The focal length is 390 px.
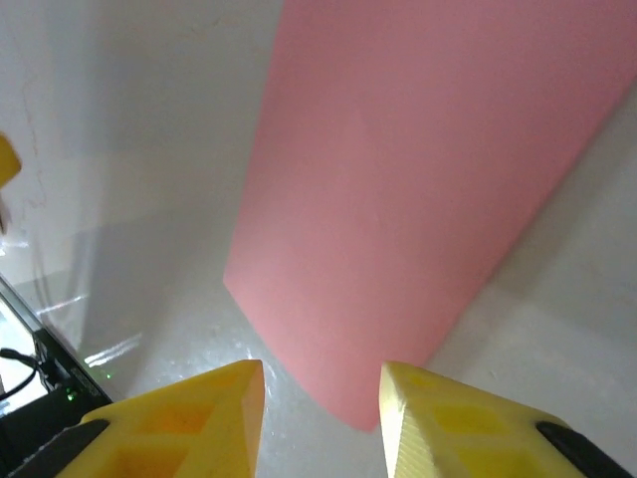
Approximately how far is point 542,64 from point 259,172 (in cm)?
9.9

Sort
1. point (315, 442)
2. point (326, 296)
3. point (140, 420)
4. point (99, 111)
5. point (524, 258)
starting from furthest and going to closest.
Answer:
point (99, 111)
point (315, 442)
point (326, 296)
point (524, 258)
point (140, 420)

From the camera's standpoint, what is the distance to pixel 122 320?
0.898 ft

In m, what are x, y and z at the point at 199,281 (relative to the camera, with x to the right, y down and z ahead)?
(-0.060, 0.022, 0.201)

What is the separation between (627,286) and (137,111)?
204 millimetres

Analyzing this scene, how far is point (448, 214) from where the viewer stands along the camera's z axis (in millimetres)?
112

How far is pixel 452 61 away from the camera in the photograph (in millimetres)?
100

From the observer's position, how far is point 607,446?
0.340 feet

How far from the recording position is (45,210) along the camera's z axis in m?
0.308

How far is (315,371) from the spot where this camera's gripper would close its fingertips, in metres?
0.076

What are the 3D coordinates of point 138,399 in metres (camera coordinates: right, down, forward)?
(-0.033, 0.029, 0.071)

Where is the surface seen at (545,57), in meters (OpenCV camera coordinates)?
(0.052, -0.042, 0.088)

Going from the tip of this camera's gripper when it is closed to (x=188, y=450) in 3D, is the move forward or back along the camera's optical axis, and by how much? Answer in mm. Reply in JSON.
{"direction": "back", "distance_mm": 36}

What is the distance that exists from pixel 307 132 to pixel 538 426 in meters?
0.106

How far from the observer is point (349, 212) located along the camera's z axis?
13.3 cm

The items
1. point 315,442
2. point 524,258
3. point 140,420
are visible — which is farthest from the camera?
point 315,442

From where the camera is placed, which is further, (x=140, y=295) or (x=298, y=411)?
(x=140, y=295)

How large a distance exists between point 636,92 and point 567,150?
0.016 m

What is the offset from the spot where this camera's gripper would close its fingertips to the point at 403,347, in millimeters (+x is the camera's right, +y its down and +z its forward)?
(29, 4, 41)

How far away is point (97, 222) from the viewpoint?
10.05 inches

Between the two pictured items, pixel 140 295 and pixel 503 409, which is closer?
pixel 503 409

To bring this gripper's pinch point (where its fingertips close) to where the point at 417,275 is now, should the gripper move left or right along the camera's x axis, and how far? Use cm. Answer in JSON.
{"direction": "right", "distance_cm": 3.1}

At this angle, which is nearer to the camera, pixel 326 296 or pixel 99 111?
pixel 326 296

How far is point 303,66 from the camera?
12.8cm

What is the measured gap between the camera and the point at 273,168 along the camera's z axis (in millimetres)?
148

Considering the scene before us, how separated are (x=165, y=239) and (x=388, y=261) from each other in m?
0.132
